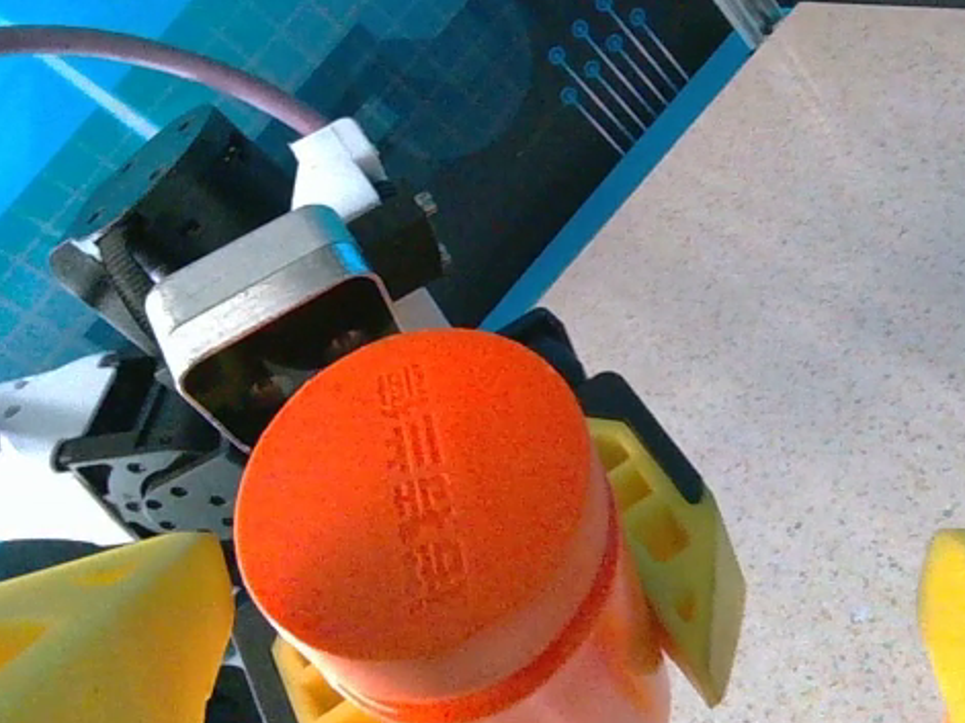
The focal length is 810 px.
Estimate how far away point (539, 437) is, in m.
0.11
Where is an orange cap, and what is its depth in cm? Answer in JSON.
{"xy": [423, 513], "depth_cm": 10.1}
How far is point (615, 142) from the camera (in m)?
0.88
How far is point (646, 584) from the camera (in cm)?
16.0
